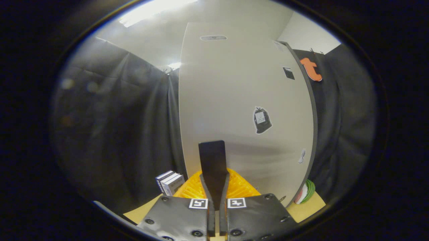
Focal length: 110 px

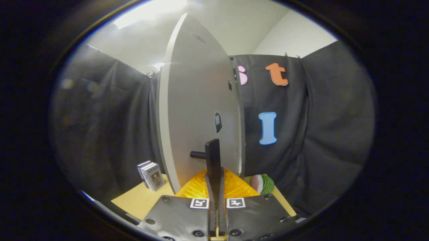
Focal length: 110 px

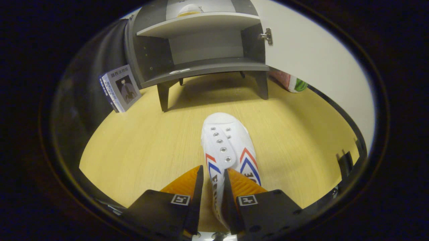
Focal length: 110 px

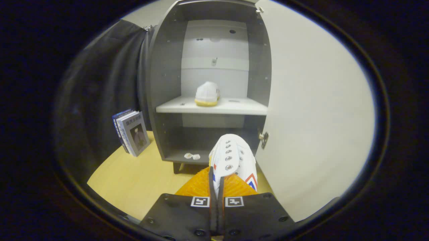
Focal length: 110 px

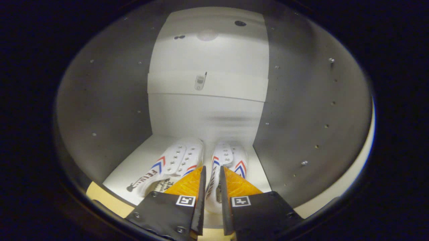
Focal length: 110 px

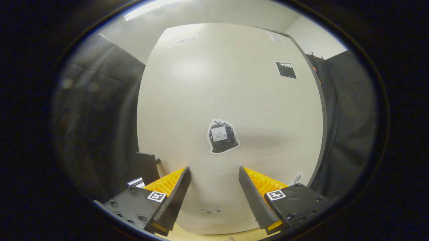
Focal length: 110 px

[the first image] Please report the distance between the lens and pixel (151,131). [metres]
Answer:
0.79
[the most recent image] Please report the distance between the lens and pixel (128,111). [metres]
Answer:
0.60
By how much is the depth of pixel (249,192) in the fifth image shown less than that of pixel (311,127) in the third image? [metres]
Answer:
0.15
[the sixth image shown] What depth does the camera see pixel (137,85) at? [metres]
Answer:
0.66
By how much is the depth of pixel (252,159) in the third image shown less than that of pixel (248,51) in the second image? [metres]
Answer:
1.48
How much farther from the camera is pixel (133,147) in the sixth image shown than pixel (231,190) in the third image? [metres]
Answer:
0.55
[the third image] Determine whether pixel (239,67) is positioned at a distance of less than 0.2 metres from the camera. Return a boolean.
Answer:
False
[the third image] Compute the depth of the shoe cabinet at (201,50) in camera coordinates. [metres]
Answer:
0.40
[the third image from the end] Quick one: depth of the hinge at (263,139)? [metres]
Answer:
0.32
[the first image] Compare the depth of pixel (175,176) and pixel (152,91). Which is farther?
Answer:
pixel (152,91)
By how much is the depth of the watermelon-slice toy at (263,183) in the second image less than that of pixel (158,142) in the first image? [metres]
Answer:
0.19
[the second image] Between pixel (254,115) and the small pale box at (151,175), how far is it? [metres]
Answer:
1.00
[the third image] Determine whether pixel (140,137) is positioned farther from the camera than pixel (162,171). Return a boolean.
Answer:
True
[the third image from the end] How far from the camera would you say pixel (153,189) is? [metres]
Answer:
0.32
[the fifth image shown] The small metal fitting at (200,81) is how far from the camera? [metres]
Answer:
0.26
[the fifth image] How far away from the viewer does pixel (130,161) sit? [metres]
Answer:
0.18
